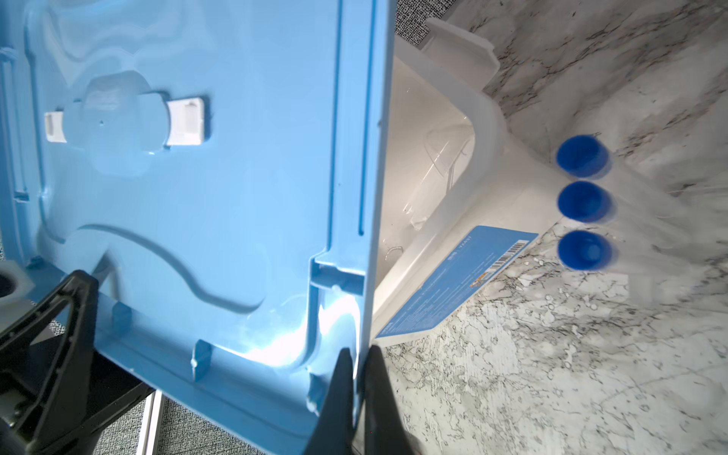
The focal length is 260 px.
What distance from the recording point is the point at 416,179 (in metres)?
0.417

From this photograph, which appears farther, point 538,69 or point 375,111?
point 538,69

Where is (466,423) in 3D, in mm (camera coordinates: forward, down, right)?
(312, 236, 139)

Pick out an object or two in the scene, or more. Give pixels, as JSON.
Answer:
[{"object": "clear rack", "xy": [645, 220]}, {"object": "small clear glass vessel", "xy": [444, 157]}]

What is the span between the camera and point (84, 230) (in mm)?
159

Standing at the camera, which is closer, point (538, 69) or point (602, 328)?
point (602, 328)

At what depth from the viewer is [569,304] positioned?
236 millimetres

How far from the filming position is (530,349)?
0.260 m

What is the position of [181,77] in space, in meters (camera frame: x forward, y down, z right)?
(0.111, -0.057, -0.075)

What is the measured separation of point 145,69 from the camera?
0.394 ft

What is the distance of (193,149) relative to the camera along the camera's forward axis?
0.376ft

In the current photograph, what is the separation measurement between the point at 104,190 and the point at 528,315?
0.363 meters

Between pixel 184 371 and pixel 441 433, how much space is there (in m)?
0.351

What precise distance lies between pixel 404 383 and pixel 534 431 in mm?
198

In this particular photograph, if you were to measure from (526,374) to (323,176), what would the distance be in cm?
30.3

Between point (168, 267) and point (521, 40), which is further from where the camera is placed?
point (521, 40)

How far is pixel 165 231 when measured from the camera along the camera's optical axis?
13.2cm

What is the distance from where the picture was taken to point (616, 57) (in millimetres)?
227
